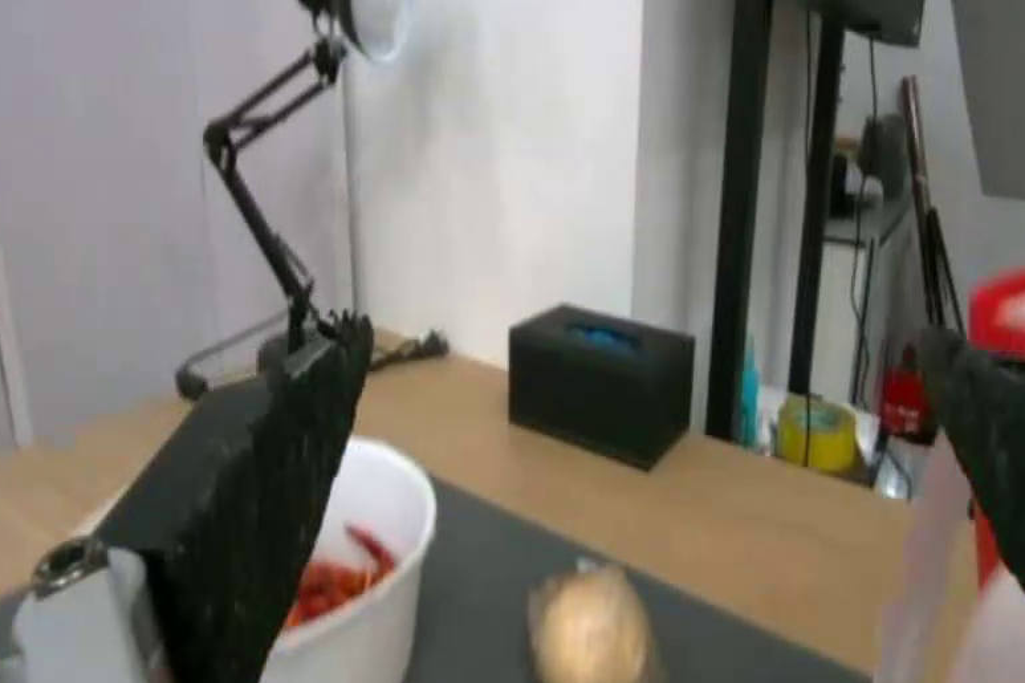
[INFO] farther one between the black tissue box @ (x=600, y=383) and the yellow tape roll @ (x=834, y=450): yellow tape roll
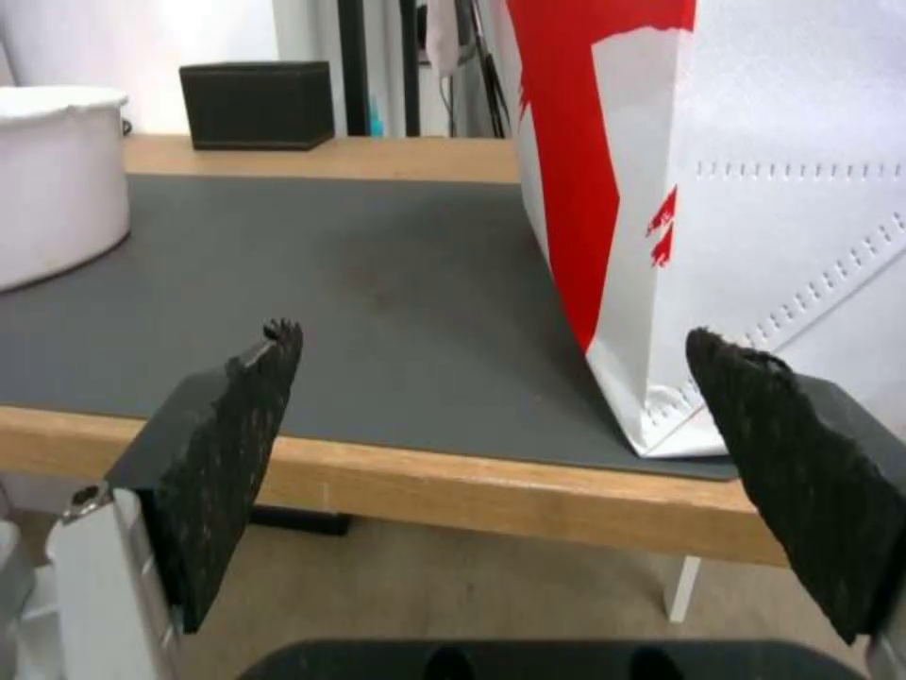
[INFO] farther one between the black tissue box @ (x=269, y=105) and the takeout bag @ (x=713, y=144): black tissue box
